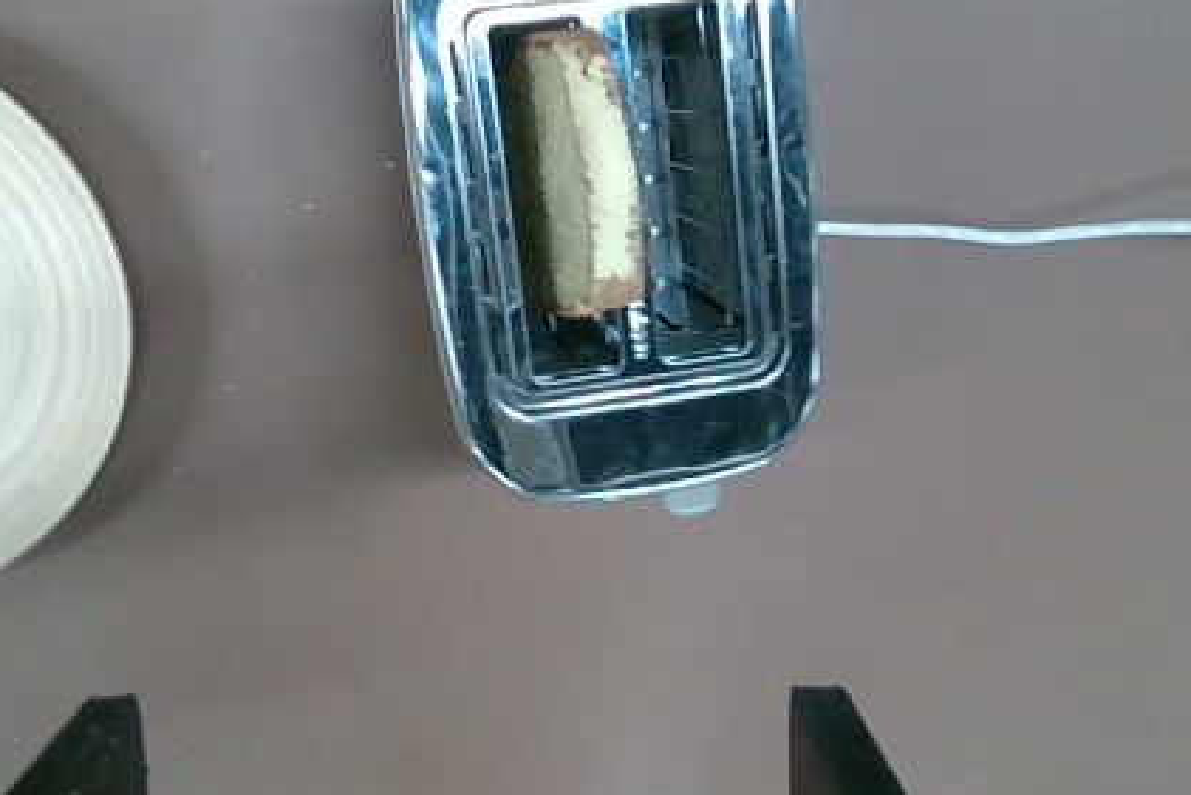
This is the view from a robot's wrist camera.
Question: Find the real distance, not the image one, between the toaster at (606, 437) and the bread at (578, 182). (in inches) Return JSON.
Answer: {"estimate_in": 4.2}

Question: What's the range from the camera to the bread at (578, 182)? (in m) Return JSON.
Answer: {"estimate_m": 0.397}

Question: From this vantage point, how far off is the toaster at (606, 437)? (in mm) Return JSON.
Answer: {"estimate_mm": 439}

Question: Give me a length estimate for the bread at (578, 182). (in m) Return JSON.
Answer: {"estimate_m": 0.107}

